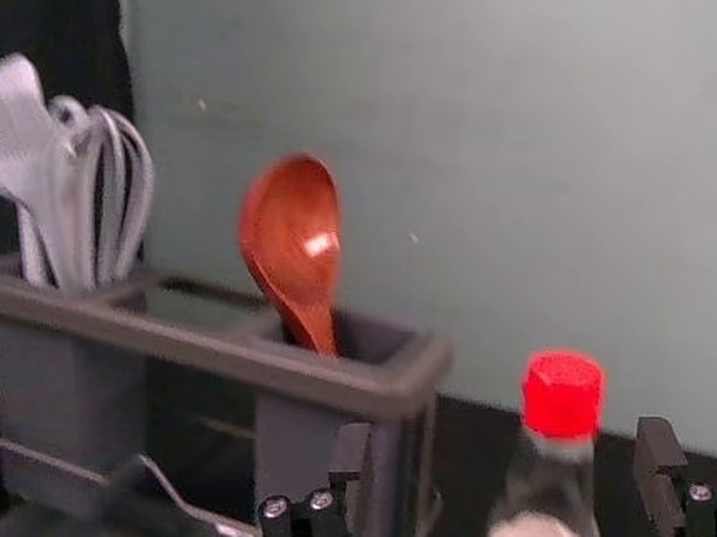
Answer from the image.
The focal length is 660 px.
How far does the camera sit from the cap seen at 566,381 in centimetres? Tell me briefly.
24.0 centimetres or so.
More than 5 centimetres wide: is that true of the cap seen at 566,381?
Nope.
